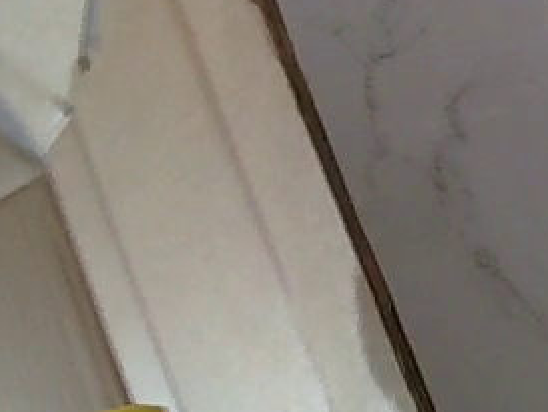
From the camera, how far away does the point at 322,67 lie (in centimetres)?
29.7

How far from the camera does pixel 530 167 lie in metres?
0.25

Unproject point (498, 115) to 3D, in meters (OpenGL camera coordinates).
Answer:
(0.074, 0.030, -0.254)

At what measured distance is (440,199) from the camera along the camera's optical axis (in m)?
0.27

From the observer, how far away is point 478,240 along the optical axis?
0.848 feet

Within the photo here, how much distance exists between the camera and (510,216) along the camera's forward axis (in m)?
0.25

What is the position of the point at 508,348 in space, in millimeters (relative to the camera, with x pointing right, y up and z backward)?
(76, -46, -252)

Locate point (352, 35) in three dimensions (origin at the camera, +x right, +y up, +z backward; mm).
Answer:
(29, 63, -289)

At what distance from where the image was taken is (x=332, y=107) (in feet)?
0.96

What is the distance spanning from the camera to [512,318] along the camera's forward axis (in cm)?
25.1

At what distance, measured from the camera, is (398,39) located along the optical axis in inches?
10.91

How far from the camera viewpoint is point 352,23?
28.9 centimetres
